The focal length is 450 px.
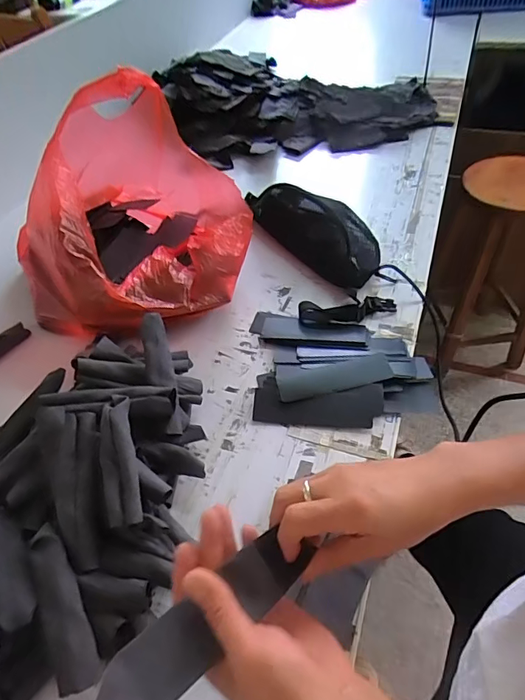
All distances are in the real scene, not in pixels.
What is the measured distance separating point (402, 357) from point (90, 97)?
598mm

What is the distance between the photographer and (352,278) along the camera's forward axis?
815mm

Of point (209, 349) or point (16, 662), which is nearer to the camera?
point (16, 662)

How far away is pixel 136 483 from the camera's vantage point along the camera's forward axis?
45.1 centimetres

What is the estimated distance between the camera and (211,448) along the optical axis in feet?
1.843

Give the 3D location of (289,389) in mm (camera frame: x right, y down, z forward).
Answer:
(35, 51, 589)

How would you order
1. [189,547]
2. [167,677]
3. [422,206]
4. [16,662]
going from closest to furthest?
1. [167,677]
2. [189,547]
3. [16,662]
4. [422,206]

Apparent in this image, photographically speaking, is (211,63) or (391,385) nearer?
(391,385)

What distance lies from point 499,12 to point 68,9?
74.18 inches

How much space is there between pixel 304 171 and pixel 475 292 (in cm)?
80.0

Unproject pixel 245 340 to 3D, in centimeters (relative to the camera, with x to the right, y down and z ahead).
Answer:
(-2.6, -1.5, 67.8)

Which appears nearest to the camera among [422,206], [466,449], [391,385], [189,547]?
[189,547]

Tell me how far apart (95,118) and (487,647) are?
811mm

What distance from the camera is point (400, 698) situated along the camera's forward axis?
982mm

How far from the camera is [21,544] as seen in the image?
0.457 meters

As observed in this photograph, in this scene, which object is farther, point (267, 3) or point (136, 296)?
point (267, 3)

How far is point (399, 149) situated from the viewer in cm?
104.2

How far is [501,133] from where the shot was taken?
1596mm

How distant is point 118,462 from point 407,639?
96.3 cm

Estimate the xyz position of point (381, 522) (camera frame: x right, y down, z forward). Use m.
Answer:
(0.081, 0.118, 0.309)

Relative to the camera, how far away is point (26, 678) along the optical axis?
407 millimetres

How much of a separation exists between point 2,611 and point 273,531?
0.270m

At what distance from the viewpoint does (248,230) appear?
0.692 metres
